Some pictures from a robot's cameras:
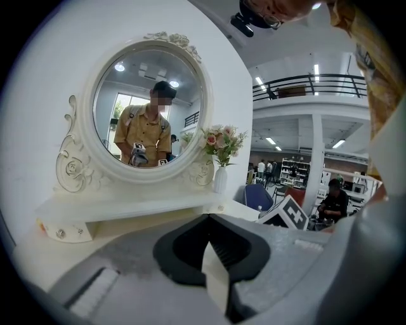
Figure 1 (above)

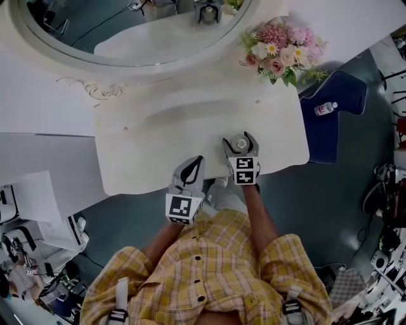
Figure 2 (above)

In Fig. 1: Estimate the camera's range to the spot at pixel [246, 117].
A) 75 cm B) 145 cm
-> A
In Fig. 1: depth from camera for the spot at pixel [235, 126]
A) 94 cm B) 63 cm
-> B
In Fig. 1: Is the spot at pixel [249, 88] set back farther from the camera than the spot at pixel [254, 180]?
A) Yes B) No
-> B
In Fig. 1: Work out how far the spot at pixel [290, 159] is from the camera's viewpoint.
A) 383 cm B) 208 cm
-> A
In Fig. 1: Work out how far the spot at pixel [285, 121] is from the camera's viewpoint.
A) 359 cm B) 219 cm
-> B
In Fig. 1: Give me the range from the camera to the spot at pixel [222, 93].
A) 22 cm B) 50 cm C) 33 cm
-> B
